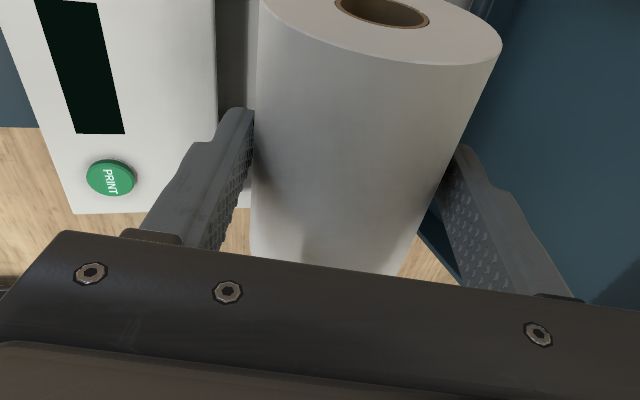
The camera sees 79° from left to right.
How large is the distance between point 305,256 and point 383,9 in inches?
3.44

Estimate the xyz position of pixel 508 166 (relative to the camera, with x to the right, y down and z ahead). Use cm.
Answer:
(9.1, -1.6, 18.6)

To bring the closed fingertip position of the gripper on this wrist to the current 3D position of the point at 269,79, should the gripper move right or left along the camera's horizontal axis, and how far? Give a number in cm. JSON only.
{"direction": "left", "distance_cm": 2.5}

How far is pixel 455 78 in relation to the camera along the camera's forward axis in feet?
0.31

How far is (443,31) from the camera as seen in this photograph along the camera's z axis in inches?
4.30

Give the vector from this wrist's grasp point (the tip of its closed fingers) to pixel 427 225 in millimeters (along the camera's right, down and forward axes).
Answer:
(53, 35, 81)

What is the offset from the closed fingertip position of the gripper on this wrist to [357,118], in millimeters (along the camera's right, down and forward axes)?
(-1, -1, -51)

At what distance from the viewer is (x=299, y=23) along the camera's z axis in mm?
96

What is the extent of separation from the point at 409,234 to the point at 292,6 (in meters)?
0.09

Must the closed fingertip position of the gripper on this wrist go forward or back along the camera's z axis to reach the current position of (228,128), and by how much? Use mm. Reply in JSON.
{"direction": "back", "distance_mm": 24}

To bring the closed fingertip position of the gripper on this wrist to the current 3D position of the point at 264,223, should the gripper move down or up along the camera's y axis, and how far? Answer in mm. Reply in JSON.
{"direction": "down", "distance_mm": 29}

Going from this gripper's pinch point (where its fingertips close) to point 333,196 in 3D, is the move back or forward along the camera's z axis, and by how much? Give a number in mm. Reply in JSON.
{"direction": "back", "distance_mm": 33}

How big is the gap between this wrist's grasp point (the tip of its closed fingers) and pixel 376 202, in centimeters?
3.9

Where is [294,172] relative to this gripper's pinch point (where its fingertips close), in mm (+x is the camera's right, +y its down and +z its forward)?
(-19, 12, -32)

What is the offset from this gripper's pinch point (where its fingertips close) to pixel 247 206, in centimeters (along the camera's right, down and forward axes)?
(-5.3, 2.4, 7.2)

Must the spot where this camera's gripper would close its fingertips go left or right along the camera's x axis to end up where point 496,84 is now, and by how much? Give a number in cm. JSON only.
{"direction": "right", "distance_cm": 7.2}

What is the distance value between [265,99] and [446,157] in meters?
0.06

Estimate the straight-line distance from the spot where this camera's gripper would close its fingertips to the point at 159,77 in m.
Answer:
0.09

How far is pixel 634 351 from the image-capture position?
6.3cm

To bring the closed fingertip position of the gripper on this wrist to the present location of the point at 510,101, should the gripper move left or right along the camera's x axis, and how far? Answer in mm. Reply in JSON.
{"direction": "right", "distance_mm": 77}
